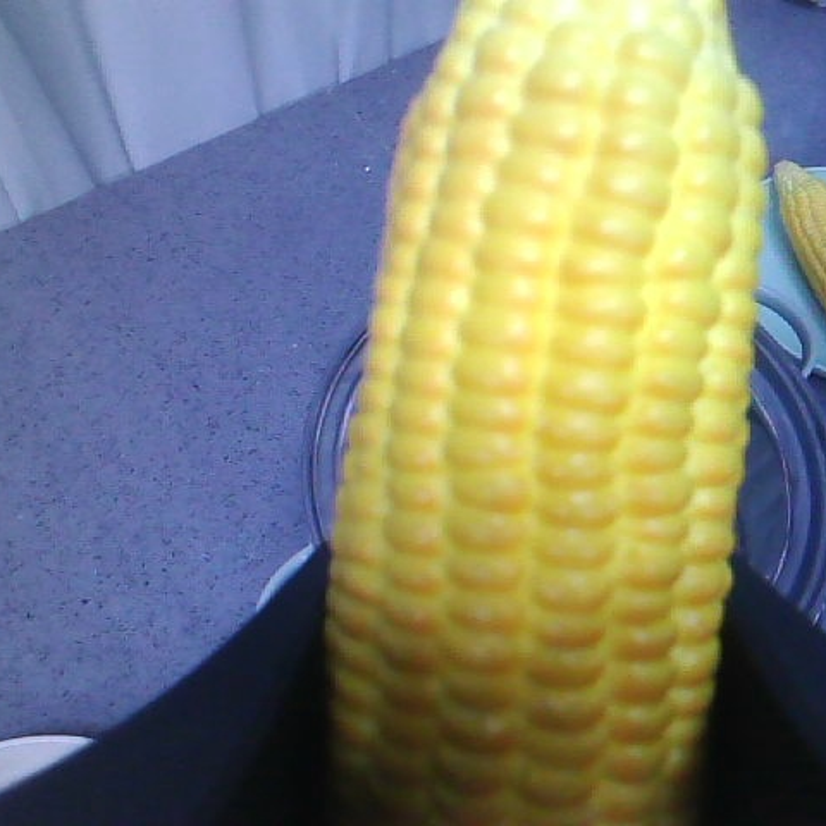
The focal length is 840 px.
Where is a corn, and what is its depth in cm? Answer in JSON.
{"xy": [529, 577], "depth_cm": 8.4}
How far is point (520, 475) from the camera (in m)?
0.08
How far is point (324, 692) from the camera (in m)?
0.09
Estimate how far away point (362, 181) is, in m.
0.63
